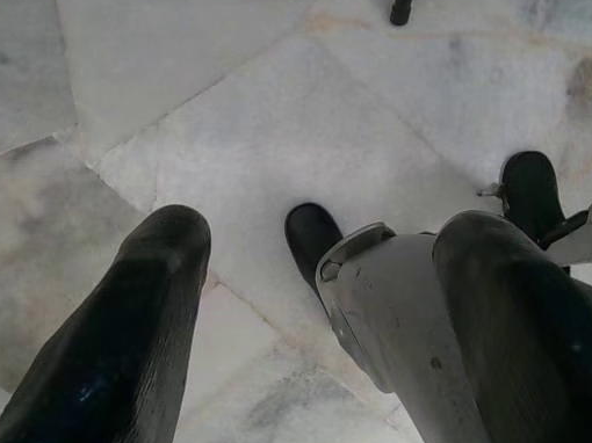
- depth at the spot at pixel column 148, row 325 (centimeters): 6.2
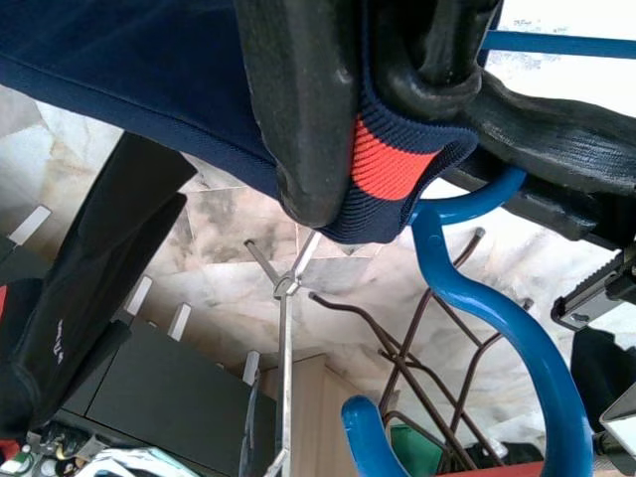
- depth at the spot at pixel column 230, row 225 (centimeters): 115.9
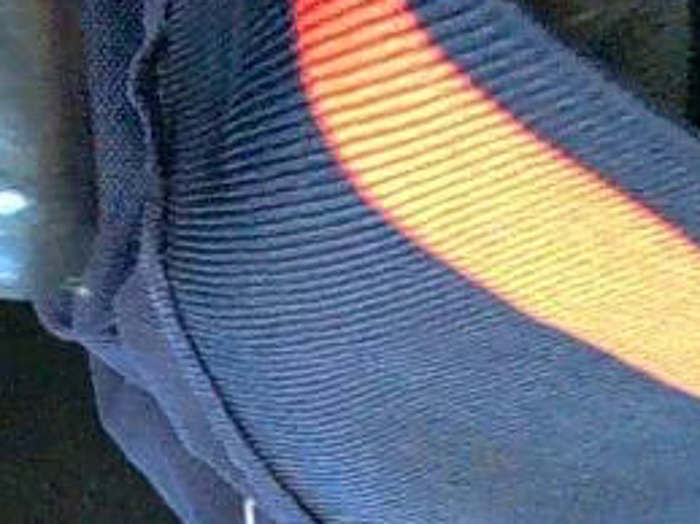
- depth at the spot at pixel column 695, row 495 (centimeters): 10.5
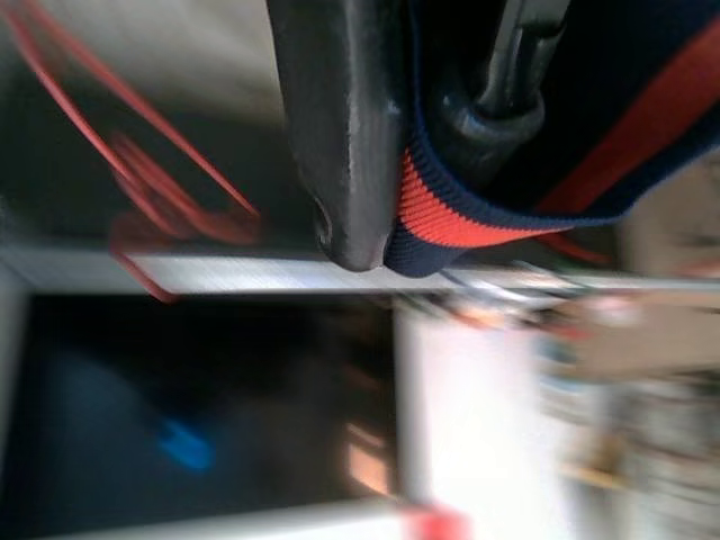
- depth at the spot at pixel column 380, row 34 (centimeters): 7.1
